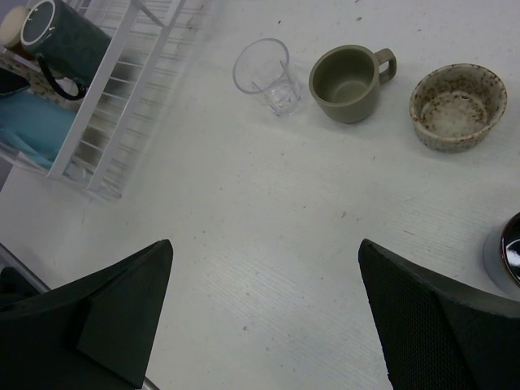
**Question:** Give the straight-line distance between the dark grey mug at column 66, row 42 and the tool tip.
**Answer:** 44.1 centimeters

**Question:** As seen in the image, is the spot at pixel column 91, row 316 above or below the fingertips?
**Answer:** below

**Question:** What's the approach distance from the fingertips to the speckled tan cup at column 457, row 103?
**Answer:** 17.6 centimeters

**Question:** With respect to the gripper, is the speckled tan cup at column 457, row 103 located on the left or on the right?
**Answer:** right

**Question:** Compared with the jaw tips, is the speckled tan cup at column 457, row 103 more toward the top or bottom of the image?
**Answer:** top

